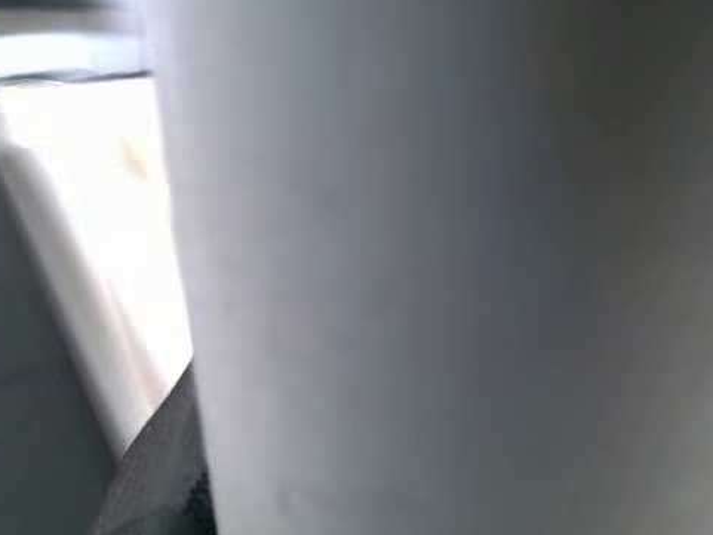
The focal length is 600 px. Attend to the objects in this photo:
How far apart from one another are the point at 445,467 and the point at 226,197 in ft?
0.105

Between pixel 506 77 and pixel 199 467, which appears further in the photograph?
pixel 199 467

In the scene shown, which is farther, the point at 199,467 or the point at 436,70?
the point at 199,467

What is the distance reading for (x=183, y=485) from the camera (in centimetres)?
6.4

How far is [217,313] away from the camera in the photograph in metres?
0.058

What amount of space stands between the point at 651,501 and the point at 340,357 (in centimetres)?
3.6

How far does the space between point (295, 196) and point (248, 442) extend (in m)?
0.027

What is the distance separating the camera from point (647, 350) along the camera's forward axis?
5.3 cm

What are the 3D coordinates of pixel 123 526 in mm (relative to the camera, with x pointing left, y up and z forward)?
(24, -26, 61)

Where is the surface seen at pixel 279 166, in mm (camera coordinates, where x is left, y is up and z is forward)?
(6, 8, 49)

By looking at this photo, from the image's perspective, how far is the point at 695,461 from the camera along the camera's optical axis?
62mm

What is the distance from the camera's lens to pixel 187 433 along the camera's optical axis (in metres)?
0.067

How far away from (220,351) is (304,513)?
0.019 meters

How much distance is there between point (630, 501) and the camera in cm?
6.1

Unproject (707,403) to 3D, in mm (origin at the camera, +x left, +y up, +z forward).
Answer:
(-33, -13, 59)

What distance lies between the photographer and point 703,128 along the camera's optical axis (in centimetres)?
4.6

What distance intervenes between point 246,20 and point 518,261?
29 mm

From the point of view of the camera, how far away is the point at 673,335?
0.054 m

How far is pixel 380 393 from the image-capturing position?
5.4cm

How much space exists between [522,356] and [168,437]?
0.133ft
